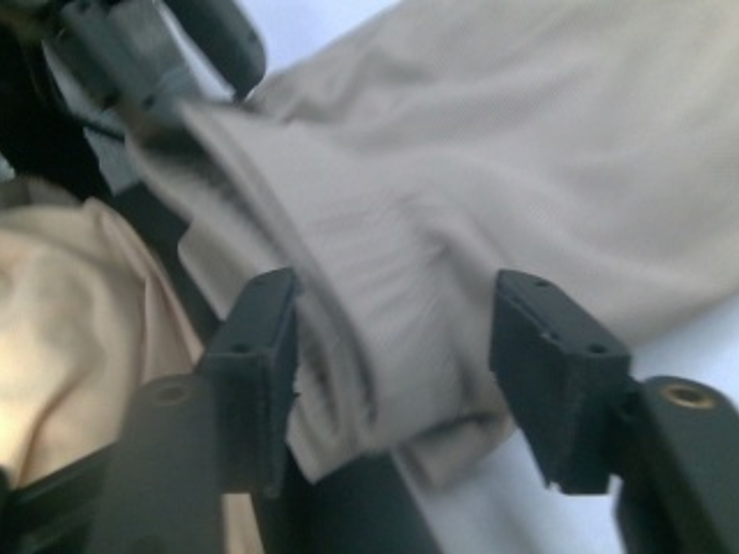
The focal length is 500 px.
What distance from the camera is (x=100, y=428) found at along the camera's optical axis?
197 millimetres

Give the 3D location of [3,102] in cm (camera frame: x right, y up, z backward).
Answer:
(-27.6, 13.1, -36.3)

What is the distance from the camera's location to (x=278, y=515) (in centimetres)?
19.5

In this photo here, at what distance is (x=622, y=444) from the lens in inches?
2.72

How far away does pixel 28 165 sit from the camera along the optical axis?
409 mm

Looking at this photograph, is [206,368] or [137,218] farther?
[137,218]

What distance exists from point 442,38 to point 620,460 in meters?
0.18

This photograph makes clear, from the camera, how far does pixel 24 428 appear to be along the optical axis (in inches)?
7.30

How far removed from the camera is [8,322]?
0.21 metres

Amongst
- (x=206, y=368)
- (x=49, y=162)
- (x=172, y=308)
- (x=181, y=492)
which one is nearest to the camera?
(x=181, y=492)

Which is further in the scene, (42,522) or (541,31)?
(541,31)

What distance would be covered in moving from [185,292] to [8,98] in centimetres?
24.8

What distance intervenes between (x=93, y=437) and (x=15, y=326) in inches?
2.59

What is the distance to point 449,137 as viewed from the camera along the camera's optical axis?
0.19 meters

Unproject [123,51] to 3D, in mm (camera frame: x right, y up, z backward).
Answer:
(-76, 69, -150)

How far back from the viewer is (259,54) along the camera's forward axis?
0.18 m

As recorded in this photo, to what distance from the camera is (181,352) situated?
0.771 ft

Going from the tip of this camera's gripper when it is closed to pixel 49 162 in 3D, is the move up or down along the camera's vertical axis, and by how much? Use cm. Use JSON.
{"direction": "up", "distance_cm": 10.5}

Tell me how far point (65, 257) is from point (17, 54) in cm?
20.2

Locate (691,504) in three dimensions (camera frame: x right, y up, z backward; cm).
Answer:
(3.3, -2.3, -5.2)

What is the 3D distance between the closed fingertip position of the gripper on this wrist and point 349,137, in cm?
9.9

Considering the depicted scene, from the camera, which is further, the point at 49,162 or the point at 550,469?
the point at 49,162

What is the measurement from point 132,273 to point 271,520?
14.8 cm

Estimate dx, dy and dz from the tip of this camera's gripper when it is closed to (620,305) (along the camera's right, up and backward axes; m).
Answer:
(0.074, -0.001, -0.047)

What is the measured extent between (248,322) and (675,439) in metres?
0.06

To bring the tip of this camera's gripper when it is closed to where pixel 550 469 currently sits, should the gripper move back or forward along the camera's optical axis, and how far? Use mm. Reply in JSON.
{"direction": "back", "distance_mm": 35}

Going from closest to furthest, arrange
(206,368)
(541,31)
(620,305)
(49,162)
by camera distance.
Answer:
(206,368) → (620,305) → (541,31) → (49,162)
